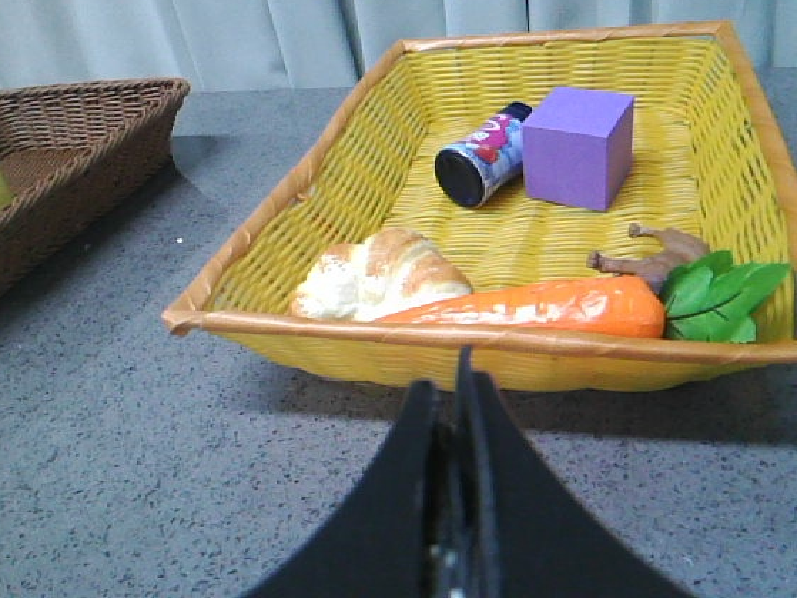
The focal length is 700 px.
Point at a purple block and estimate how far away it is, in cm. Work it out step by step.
Pixel: (578, 134)
Opposite edges: (571, 204), (583, 90)
Span in pixels = √((583 - 571)² + (204 - 90)²) = 115 px
Physical span ≈ 7.9 cm
Distance from the camera = focal length · physical span / span in pixels = 700 · 7.9 / 115 = 48.1 cm
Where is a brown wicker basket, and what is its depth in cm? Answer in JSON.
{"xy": [99, 159], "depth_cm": 52.0}
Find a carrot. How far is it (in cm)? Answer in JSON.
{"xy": [619, 306], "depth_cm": 30.1}
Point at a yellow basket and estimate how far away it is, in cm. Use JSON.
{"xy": [715, 176], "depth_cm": 45.5}
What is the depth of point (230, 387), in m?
0.379
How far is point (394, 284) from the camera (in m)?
0.359
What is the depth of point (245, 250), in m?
0.384
